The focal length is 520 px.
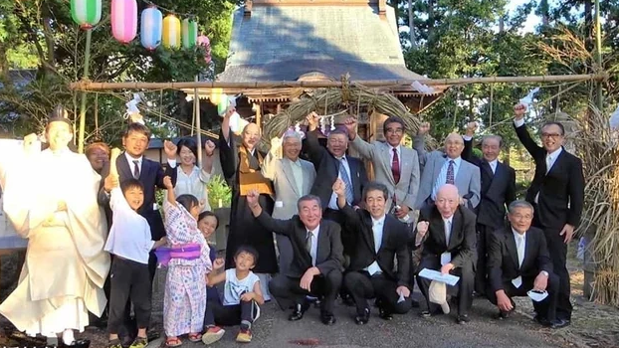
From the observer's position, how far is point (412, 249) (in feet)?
14.9

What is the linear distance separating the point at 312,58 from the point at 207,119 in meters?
5.05

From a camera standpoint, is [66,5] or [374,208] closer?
[374,208]

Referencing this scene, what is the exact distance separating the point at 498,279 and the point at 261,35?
12.0 metres

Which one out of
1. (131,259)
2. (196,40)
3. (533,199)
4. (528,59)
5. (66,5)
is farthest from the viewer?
(528,59)

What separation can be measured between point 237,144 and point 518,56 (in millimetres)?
13736

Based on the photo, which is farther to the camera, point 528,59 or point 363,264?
point 528,59

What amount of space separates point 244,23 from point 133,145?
12.1 metres

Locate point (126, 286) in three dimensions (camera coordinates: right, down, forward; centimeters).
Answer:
(-131, 81, 379)

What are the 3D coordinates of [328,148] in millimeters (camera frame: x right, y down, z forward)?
(181, -237, 4805)

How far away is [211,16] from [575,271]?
22.9 feet

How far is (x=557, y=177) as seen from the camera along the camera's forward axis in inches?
173

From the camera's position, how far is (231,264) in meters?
4.54

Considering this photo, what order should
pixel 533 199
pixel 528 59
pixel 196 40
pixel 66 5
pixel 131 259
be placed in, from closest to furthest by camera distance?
pixel 131 259
pixel 533 199
pixel 66 5
pixel 196 40
pixel 528 59

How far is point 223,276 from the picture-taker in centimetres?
418

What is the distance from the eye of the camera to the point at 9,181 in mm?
3653

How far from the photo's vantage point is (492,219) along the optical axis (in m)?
4.70

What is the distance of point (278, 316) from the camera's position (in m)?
4.52

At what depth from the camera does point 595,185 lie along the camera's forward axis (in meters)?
4.33

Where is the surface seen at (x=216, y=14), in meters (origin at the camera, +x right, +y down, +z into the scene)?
(-1.63, -2.80, 9.08)

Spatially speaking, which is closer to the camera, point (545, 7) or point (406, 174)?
point (406, 174)

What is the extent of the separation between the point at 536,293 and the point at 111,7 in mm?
5386

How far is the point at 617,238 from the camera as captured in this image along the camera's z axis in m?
4.29
